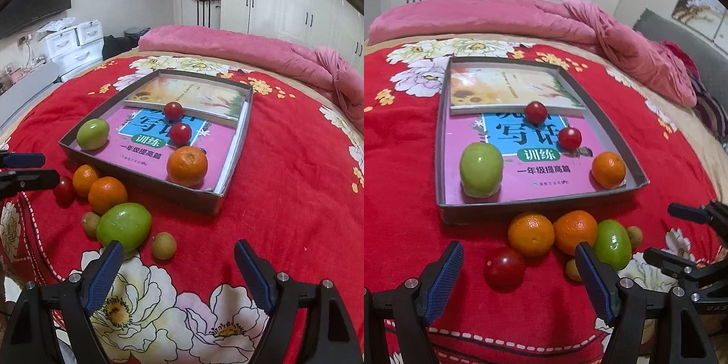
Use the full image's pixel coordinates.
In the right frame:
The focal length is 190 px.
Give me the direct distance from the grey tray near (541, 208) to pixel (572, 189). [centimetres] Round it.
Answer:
6cm
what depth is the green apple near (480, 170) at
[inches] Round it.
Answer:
6in
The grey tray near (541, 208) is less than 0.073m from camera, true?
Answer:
no
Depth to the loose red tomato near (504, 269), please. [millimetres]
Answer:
126mm
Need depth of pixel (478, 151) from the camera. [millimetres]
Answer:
147mm
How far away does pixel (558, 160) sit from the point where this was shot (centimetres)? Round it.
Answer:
22cm
